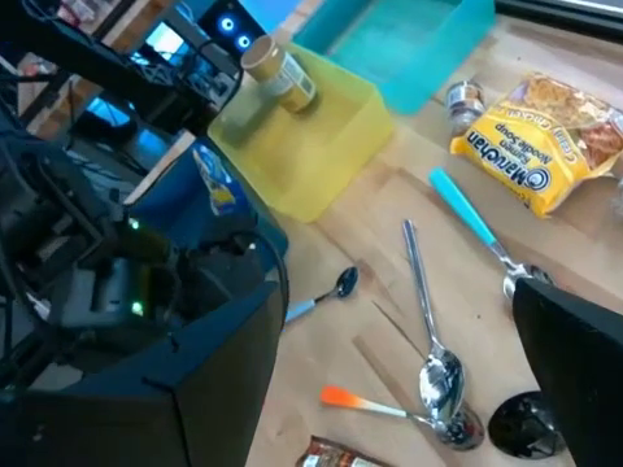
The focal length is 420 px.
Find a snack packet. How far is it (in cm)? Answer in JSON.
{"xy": [548, 140], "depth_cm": 36.8}
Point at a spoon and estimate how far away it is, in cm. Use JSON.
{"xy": [441, 378], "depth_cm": 35.0}
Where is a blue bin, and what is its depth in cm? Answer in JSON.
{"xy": [401, 40], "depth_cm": 60.1}
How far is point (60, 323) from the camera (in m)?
0.266
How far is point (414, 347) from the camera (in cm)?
39.4
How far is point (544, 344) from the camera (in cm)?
10.0
